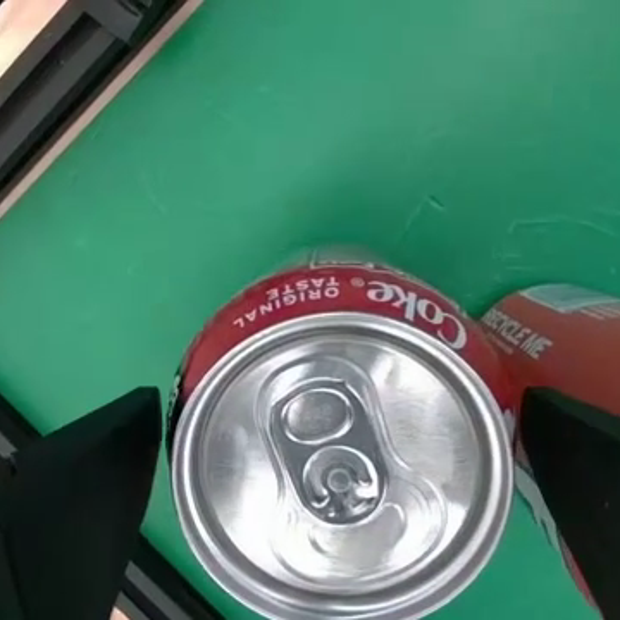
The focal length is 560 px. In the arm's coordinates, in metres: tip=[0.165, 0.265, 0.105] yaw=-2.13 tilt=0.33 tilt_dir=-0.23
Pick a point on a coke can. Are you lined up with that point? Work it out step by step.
Coke can: pixel (334, 452)
Spot straight below the gripper: (342, 411)
Gap right in the image ≈ -0.001 m
Gap up in the image ≈ -0.002 m
Image right, in the arm's axes = (cos(yaw), sin(yaw)) = (cos(-2.13), sin(-2.13)) = (-0.531, -0.848)
Image up, in the arm's axes = (-sin(yaw), cos(yaw)) = (0.848, -0.531)
Move = gap right × image right + gap up × image up = -0.001 × (-0.531, -0.848) + (-0.002) × (0.848, -0.531) = (-0.001, 0.002) m
Goal = tip + move = (0.165, 0.265) + (-0.001, 0.002) = (0.164, 0.267) m
Length of the move = √((-0.001)² + 0.002²) = 0.002 m
Lined up (within 0.02 m)? 0.002 < 0.02, so yes
